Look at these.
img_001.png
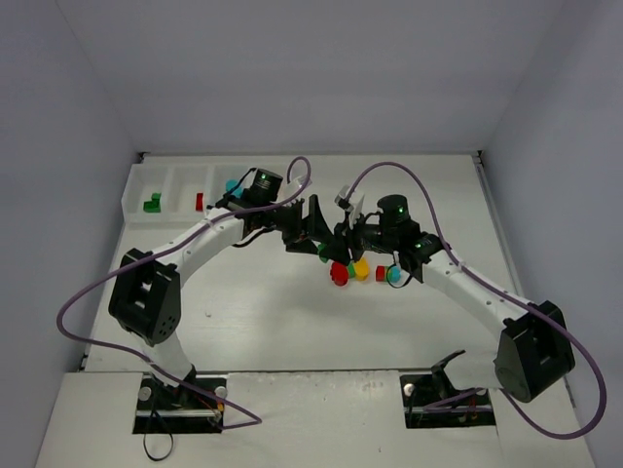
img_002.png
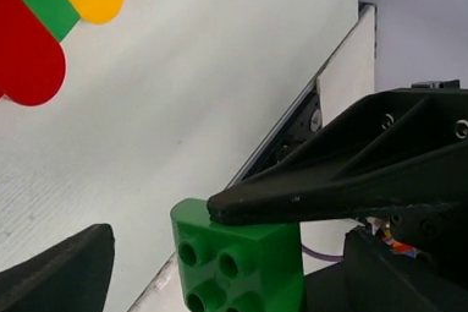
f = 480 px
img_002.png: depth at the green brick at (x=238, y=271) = 13 centimeters.
